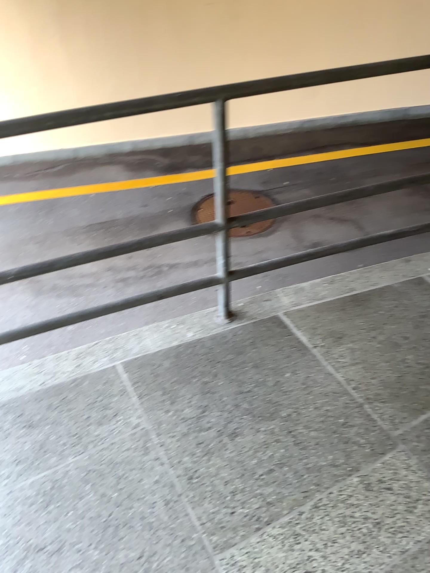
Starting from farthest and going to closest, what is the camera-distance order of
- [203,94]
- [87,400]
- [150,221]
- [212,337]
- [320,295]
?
1. [150,221]
2. [320,295]
3. [212,337]
4. [87,400]
5. [203,94]

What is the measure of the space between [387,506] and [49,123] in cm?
144

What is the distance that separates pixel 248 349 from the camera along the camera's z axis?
1862 millimetres

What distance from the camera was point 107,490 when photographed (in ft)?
4.75

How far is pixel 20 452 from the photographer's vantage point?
1.56 metres

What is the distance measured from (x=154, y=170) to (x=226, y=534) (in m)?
4.15

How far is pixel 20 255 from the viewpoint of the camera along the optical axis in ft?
12.6

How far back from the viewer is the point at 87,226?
4180 millimetres

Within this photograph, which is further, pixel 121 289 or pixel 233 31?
pixel 233 31

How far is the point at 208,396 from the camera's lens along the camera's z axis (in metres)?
1.70

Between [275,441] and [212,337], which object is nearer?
[275,441]

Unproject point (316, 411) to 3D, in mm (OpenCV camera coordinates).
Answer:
(349, 452, 1627)

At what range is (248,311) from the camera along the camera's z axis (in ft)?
6.72

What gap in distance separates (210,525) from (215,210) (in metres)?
0.98

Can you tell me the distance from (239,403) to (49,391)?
2.28 feet

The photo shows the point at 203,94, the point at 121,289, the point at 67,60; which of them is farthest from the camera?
the point at 67,60

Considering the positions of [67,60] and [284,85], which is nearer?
[284,85]

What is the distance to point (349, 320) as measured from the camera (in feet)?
6.38

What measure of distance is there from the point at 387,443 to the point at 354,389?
22cm

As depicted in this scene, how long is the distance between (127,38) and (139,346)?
3.69 meters

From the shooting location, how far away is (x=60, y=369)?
1.79 meters

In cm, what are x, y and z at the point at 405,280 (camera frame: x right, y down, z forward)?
(84, 0, 208)

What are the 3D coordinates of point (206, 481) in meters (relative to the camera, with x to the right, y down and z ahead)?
(-0.02, 0.62, 1.46)
